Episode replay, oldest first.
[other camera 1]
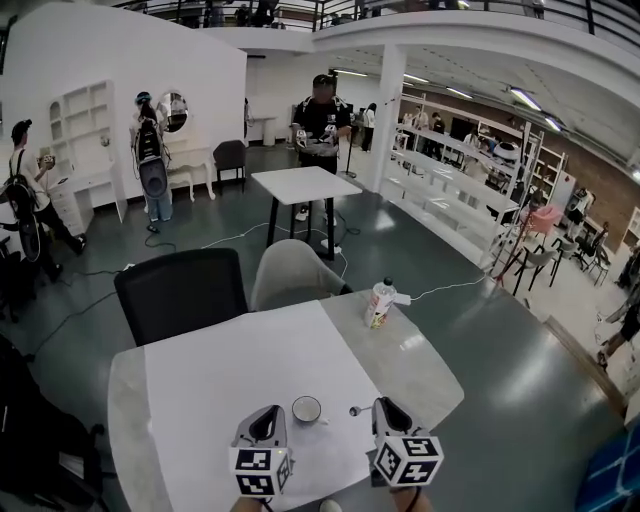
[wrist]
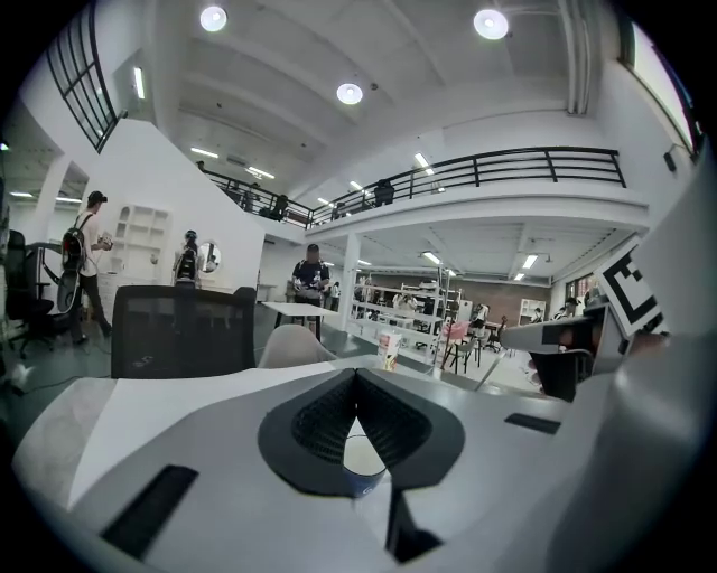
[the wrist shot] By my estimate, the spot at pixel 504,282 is 4.3m from the camera.
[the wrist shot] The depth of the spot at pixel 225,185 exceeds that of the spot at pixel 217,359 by 3.2m.
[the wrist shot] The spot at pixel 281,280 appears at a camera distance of 5.2m.
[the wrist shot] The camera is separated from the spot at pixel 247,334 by 0.5m.
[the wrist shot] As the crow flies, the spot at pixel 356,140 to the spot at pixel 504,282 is 6.2m.
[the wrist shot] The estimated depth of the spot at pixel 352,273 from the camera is 3.7m.
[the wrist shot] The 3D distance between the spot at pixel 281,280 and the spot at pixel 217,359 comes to 5.2m.
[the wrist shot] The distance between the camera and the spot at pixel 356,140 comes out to 4.0m.
